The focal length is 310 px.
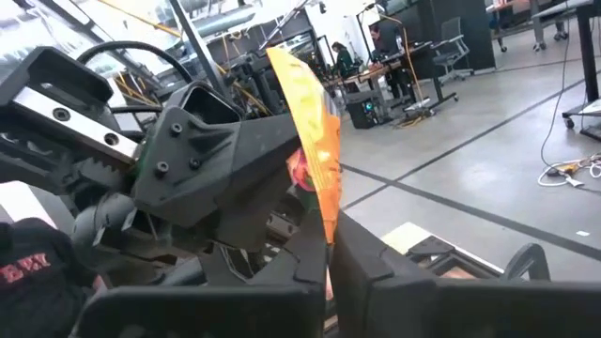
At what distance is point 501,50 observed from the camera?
542.8cm

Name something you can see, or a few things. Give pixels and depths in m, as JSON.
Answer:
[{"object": "thin orange packet", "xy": [315, 141], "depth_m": 0.103}]

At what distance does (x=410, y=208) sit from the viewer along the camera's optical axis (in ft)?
7.68

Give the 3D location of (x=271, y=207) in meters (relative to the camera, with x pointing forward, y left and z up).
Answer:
(0.147, 0.012, -0.017)

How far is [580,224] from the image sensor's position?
1.56m

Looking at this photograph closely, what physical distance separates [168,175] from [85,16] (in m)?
3.47

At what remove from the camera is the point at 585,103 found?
2493 millimetres

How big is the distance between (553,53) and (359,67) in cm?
284.5

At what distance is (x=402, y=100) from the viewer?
15.489ft

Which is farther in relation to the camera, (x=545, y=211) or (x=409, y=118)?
(x=409, y=118)

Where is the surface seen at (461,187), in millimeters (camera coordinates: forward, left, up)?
(2333, -1265, -128)

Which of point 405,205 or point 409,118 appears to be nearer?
point 405,205

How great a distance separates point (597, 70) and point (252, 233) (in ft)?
11.69

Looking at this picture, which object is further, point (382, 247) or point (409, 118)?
point (409, 118)

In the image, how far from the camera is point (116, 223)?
6.86 inches

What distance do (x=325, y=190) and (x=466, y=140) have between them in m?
3.45

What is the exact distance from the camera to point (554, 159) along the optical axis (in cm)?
217.9

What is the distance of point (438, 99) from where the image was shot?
446.2 cm
